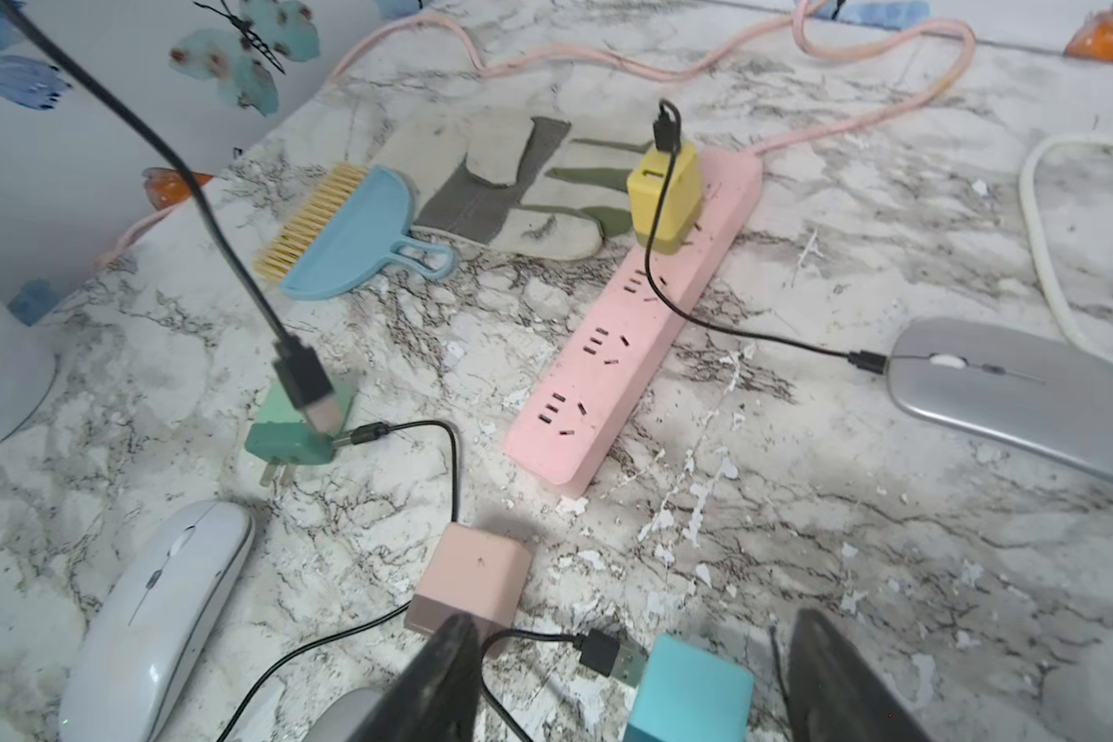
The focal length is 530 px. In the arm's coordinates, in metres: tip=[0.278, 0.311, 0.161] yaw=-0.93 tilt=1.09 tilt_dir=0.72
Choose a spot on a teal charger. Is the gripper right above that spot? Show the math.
Teal charger: pixel (683, 727)
Going straight down, the gripper lands at: (676, 701)
Gap right in the picture: about 0.002 m
Gap up in the picture: about -0.008 m
Picture right, in the arm's axes = (cos(yaw), sin(yaw)) = (cos(-0.93), sin(-0.93)) = (0.598, -0.802)
Picture up, in the arm's axes = (-sin(yaw), cos(yaw)) = (0.802, 0.598)
Move = gap right * picture right + gap up * picture up = 0.002 * (0.598, -0.802) + (-0.008) * (0.802, 0.598) = (-0.005, -0.006) m
Target = tip + move = (0.278, 0.311) + (-0.005, -0.006) = (0.273, 0.305) m
Length of the move = sqrt((-0.005)^2 + (-0.006)^2) = 0.008 m
Lined up (within 0.02 m)? 0.008 < 0.02, so yes
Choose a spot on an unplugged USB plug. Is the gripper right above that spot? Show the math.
Unplugged USB plug: pixel (612, 656)
Going straight down, the gripper lands at: (676, 701)
Gap right in the picture: about -0.028 m
Gap up in the picture: about 0.016 m
Picture right, in the arm's axes = (cos(yaw), sin(yaw)) = (cos(-0.93), sin(-0.93)) = (0.598, -0.802)
Picture up, in the arm's axes = (-sin(yaw), cos(yaw)) = (0.802, 0.598)
Move = gap right * picture right + gap up * picture up = -0.028 * (0.598, -0.802) + 0.016 * (0.802, 0.598) = (-0.004, 0.032) m
Target = tip + move = (0.278, 0.311) + (-0.004, 0.032) = (0.274, 0.343) m
Length of the move = sqrt((-0.004)^2 + 0.032^2) = 0.032 m
Lined up (within 0.02 m)? 0.032 >= 0.02, so no
